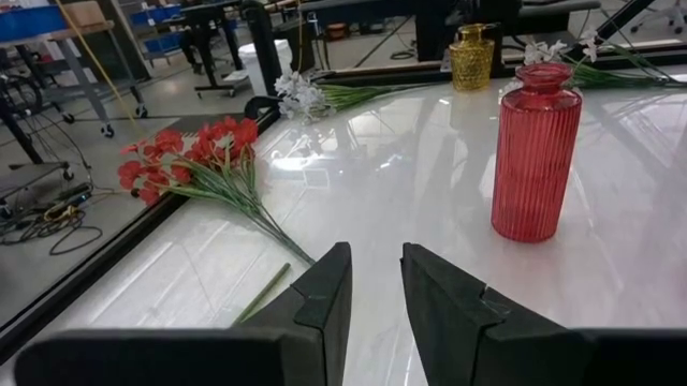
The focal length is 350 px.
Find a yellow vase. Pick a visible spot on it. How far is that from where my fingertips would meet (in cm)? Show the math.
Where the fingertips would meet: pixel (378, 257), depth: about 11.0 cm
Yellow vase: pixel (473, 49), depth: about 58.3 cm
Ahead = object depth - fingertip depth = 58.3 - 11.0 = 47.3 cm
Right of the fingertips: about 20.5 cm
Down from the fingertips: about -26.6 cm
Straight-line distance = sqrt(ahead^2 + right^2 + down^2) = sqrt(47.3^2 + 20.5^2 + (-26.6)^2) = 58.0 cm
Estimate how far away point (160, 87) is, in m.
5.11
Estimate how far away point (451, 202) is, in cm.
35.0
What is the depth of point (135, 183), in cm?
43.3
